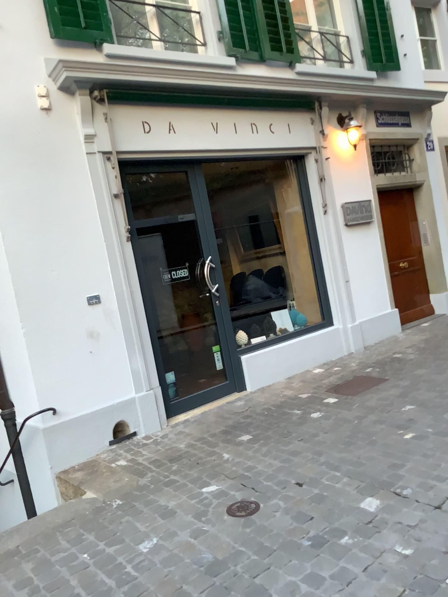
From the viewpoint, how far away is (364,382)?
179 inches

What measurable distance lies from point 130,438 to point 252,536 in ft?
6.31

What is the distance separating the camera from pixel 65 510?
305 cm

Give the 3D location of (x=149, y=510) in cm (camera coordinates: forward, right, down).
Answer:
(288, -43, 127)

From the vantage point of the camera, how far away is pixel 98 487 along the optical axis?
3352 millimetres

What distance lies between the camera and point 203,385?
4953 millimetres

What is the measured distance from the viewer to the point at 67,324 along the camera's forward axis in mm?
3984

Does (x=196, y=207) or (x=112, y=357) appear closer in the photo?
(x=112, y=357)

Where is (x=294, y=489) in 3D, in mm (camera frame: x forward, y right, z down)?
(2832, 407, 1132)

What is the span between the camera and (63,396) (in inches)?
155

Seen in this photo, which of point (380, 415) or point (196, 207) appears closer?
point (380, 415)

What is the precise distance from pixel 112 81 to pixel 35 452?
312 centimetres

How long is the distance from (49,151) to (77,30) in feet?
3.51

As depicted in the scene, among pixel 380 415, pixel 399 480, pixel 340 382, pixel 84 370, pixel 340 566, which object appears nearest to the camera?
pixel 340 566

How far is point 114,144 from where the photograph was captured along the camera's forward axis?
425 cm

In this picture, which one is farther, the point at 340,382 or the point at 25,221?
the point at 340,382

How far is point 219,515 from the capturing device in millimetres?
2688

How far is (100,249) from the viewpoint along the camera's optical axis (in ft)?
13.8

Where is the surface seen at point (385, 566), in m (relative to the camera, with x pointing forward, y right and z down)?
(2.09, 0.68, 1.16)

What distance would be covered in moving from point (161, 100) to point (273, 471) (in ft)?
11.1

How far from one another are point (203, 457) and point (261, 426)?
61cm

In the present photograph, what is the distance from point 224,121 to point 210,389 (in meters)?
2.66

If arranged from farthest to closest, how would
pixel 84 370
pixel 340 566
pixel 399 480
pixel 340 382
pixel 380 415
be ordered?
pixel 340 382 > pixel 84 370 > pixel 380 415 > pixel 399 480 > pixel 340 566
